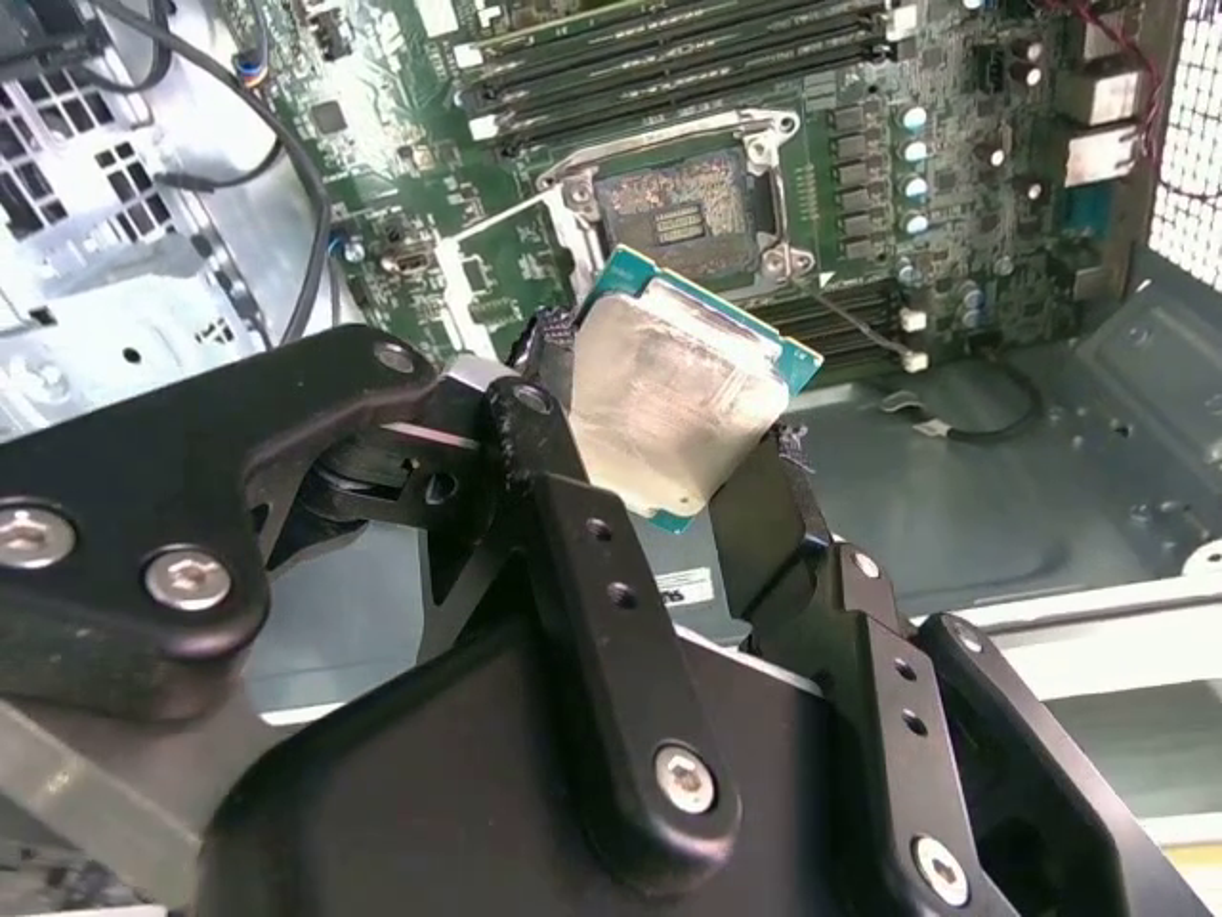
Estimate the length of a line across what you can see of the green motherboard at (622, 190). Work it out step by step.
Real span ≈ 30.5 cm
Edges: (329, 190), (1150, 190)
Span in the image = 1150 - 329 = 821 px
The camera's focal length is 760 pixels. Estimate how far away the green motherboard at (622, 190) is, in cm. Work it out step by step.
Depth = focal length · real span / span in the image = 760 · 30.5 / 821 = 28.2 cm
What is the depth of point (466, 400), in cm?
11.5
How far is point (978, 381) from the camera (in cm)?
32.6
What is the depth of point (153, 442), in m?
0.071
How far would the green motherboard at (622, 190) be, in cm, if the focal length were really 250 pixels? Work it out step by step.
Depth = focal length · real span / span in the image = 250 · 30.5 / 821 = 9.3 cm
